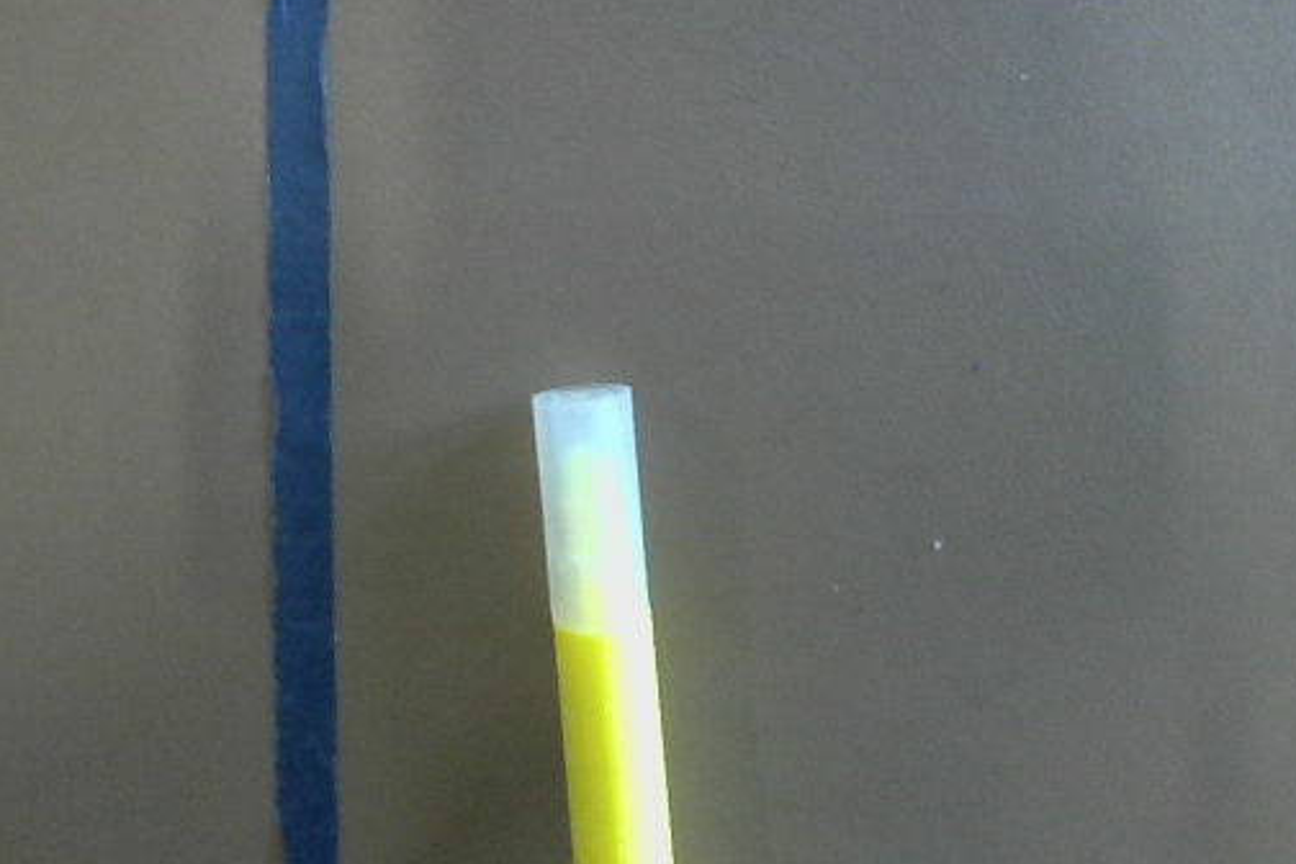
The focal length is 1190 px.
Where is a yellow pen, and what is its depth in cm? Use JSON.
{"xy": [610, 682], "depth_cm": 18.2}
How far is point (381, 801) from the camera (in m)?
0.194
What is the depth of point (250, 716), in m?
0.193
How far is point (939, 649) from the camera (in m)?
0.195
